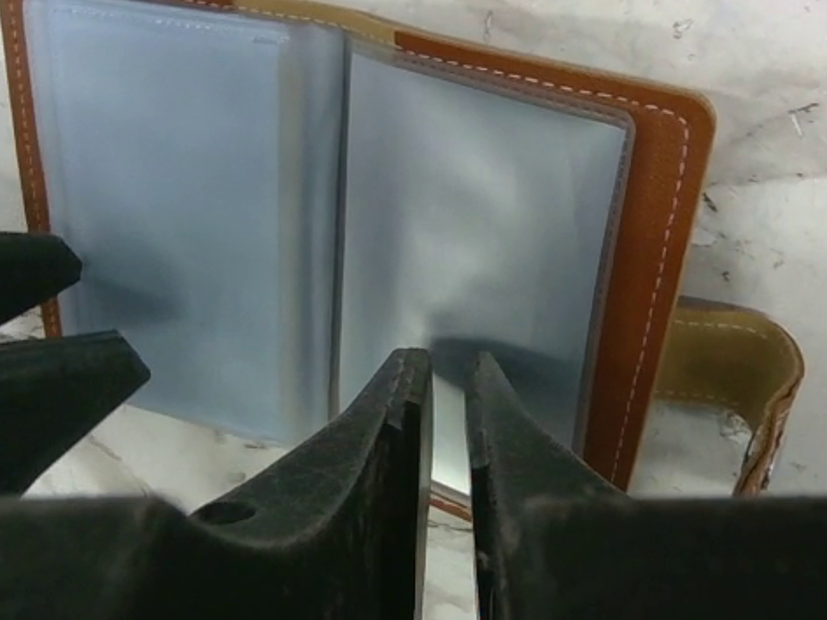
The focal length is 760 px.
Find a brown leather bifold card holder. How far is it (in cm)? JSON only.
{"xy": [337, 186], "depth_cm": 15.8}
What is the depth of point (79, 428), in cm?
15.0
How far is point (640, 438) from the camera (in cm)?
15.0
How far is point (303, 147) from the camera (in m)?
0.152
